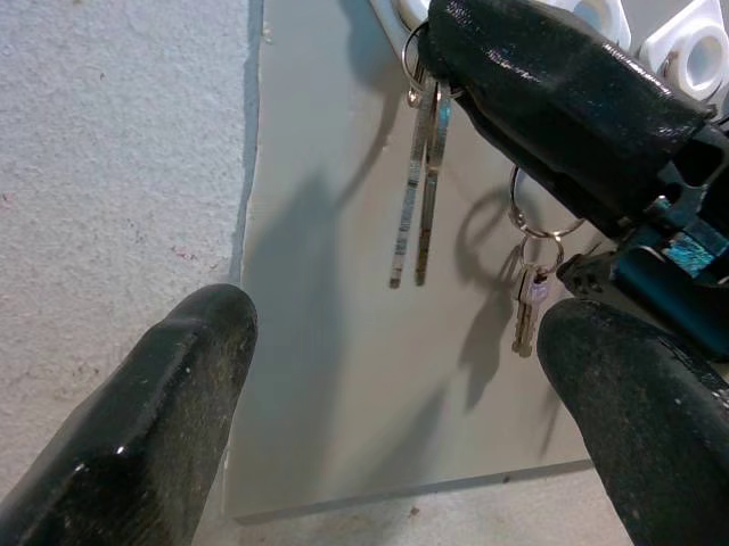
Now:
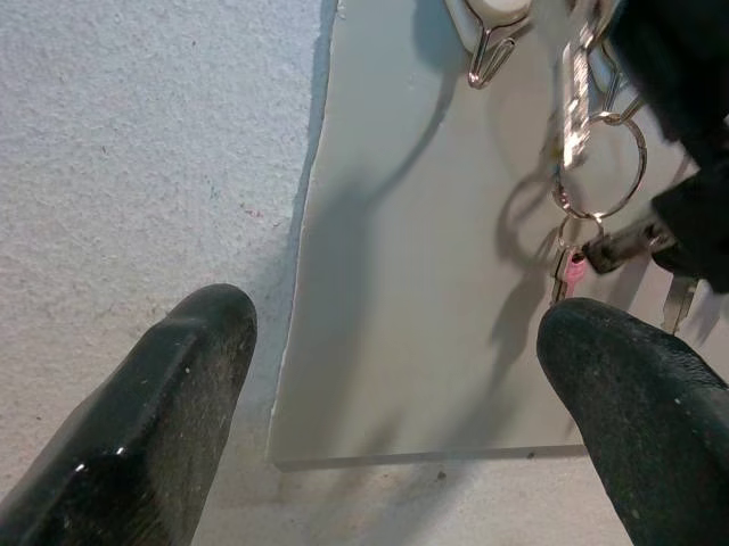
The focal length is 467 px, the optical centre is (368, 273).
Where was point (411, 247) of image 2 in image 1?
[364, 279]
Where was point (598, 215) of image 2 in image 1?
[556, 233]
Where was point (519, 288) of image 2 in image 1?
[482, 312]
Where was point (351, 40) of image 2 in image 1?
[280, 64]
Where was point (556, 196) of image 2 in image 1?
[512, 217]
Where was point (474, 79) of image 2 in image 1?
[413, 98]
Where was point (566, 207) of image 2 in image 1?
[524, 228]
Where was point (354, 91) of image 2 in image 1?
[289, 119]
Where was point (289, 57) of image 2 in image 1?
[214, 86]
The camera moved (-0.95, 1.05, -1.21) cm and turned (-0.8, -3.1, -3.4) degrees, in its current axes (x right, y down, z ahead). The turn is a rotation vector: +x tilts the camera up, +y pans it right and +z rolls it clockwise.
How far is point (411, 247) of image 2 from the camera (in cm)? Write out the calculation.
In image 1: (364, 279)
Lens distortion: small
With the camera's turn undone = (364, 279) rotated by (0.8, 3.1, 3.4) degrees = (389, 273)
Parallax in y = 273 - 247 = 26 px
Pixels from centre = 273 - 273 = 0 px
Depth = (focal length * move down - pixels from centre * move ahead) / parallax = (467 * 1.05 - 0 * (-1.21)) / 26 = (490.35 - 0) / 26 = 490.35 / 26 = 18.9 cm
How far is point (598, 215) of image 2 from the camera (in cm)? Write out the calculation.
In image 1: (556, 233)
Lens distortion: small
With the camera's turn undone = (556, 233) rotated by (0.8, 3.1, 3.4) degrees = (589, 238)
Parallax in y = 238 - 215 = 23 px
Pixels from centre = 238 - 273 = -35 px
Depth = (focal length * move down - pixels from centre * move ahead) / parallax = (467 * 1.05 - (-35) * (-1.21)) / 23 = (490.35 - 42.35) / 23 = 448 / 23 = 19.5 cm
